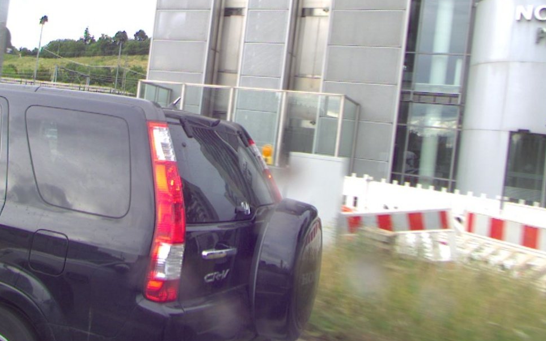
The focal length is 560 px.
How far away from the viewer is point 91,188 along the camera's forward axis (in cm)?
250

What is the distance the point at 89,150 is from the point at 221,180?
6.55 ft

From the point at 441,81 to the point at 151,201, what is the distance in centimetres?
1736

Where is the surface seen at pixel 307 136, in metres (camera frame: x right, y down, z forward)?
(1.15, -1.21, 20.64)

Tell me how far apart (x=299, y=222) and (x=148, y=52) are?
1929cm

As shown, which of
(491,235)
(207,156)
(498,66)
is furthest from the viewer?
(498,66)

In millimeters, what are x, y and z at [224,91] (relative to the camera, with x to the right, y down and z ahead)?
(-1948, -2974, 21699)

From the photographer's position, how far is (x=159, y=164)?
2.29m

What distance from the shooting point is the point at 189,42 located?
20.7 m

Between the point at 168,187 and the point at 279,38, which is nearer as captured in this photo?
the point at 168,187

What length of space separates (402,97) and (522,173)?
4.50 meters

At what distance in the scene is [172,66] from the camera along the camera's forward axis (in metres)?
20.9

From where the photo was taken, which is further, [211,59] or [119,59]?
[119,59]

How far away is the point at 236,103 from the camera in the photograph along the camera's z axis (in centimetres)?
2005

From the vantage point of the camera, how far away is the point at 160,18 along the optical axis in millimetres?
21145

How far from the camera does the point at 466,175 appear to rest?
60.0ft

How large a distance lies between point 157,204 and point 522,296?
3.70 metres

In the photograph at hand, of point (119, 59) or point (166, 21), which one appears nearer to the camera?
point (166, 21)

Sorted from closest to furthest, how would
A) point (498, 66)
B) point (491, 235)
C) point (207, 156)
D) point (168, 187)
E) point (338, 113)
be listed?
point (168, 187) → point (207, 156) → point (491, 235) → point (498, 66) → point (338, 113)

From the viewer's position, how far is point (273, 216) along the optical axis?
2.64 m

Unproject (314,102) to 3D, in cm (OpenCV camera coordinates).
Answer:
(143, -240, 2064)

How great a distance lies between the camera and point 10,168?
264 cm

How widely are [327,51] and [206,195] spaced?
57.0 ft
